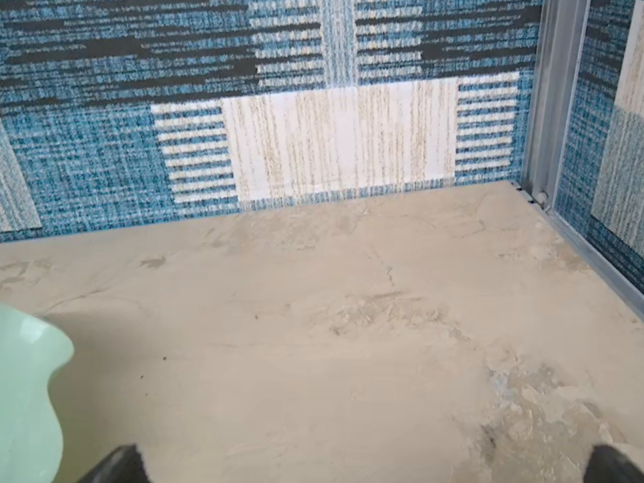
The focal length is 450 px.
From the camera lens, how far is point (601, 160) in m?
0.419

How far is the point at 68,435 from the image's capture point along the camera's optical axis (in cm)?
28.4

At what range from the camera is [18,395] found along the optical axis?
255 millimetres

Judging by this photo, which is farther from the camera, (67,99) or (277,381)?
(67,99)

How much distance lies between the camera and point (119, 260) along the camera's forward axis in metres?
0.431

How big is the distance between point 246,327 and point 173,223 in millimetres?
187

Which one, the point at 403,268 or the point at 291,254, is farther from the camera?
the point at 291,254

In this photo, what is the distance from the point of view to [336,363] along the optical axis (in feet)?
0.998

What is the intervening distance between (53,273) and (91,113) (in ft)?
0.503

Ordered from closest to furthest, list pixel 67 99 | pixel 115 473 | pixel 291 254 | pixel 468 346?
1. pixel 115 473
2. pixel 468 346
3. pixel 291 254
4. pixel 67 99

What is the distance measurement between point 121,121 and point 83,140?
43 mm

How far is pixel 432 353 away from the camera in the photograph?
30.1 cm

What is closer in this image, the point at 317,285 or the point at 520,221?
the point at 317,285

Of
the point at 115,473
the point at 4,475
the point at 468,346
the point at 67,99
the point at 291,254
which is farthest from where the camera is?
the point at 67,99

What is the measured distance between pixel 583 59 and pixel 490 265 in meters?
0.235

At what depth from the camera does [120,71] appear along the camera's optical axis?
452 millimetres

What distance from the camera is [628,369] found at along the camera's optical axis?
0.891 ft

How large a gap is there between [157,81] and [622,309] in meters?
0.453

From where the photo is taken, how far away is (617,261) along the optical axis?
41.8 cm

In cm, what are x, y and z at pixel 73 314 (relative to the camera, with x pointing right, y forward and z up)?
(-19.1, 37.6, -5.2)

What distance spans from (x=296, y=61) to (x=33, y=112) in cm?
26.1

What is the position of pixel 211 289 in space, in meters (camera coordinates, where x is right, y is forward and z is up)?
(-0.088, 0.383, -0.036)

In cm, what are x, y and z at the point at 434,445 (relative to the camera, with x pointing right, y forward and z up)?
(6.3, 24.9, -10.5)
